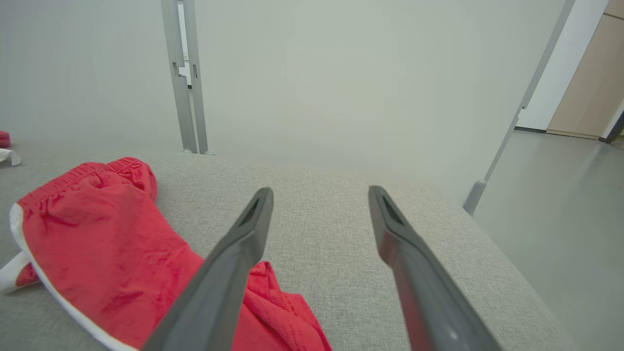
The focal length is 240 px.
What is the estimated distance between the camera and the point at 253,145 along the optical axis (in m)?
0.78

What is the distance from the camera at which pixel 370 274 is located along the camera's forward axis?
10.33 inches

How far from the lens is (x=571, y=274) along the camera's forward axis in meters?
0.98

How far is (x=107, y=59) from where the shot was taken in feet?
2.15

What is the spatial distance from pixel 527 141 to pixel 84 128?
159.08 inches

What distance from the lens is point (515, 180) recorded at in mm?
1832

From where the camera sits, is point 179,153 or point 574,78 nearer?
point 179,153

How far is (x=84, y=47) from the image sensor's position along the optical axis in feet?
2.09

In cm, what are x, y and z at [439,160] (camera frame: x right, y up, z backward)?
(43.1, 4.7, -80.3)

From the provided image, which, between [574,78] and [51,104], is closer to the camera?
[51,104]

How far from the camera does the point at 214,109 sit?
731 mm

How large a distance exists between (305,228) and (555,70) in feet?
13.06

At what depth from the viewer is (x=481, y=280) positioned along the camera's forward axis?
0.903ft

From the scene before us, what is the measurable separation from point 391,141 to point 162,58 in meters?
0.72

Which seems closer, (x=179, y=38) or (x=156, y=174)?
(x=156, y=174)

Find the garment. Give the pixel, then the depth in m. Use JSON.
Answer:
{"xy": [107, 253], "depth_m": 0.189}

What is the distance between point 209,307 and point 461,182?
960mm

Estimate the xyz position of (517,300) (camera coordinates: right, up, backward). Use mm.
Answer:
(231, -140, -259)
